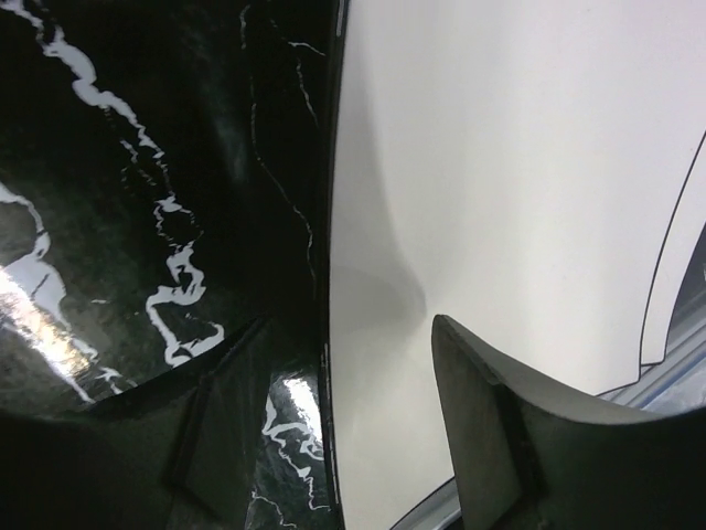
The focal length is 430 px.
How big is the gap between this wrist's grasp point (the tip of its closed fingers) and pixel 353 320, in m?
0.021

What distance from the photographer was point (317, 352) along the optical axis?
0.636ft

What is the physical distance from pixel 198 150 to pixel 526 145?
0.117 m

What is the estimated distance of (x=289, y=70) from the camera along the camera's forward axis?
0.454ft

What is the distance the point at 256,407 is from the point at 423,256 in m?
0.080

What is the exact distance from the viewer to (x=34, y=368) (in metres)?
0.139

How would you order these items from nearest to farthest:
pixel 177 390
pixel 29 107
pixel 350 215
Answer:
pixel 177 390 < pixel 29 107 < pixel 350 215

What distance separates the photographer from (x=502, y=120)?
6.05 inches

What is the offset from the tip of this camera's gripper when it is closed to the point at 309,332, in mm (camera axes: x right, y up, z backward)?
(-19, -8, -38)

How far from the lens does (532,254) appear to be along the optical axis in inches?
7.10

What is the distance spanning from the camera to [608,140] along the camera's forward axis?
0.577ft

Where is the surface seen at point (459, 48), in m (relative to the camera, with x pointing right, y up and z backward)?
(0.033, 0.072, -0.140)

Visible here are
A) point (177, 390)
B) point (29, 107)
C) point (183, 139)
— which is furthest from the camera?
point (183, 139)

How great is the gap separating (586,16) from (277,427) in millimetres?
208

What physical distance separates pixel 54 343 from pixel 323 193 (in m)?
0.104

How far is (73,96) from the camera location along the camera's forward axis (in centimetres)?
11.5

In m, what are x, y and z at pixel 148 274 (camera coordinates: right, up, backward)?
(-0.070, -0.002, -0.144)

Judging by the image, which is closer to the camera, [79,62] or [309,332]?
[79,62]

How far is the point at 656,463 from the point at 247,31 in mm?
139

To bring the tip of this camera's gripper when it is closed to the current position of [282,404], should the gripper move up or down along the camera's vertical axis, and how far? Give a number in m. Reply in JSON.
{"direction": "down", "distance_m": 0.042}

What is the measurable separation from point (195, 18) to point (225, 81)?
1.8 centimetres

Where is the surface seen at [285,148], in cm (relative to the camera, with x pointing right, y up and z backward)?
(-2.5, 4.2, -14.8)

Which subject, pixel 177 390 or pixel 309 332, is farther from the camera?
pixel 309 332

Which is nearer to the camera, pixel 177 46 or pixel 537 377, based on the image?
pixel 537 377

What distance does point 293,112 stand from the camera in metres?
0.144

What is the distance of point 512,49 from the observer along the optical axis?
0.144 metres

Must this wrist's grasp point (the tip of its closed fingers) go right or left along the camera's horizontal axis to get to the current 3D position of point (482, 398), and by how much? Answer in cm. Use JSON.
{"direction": "right", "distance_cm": 2.8}
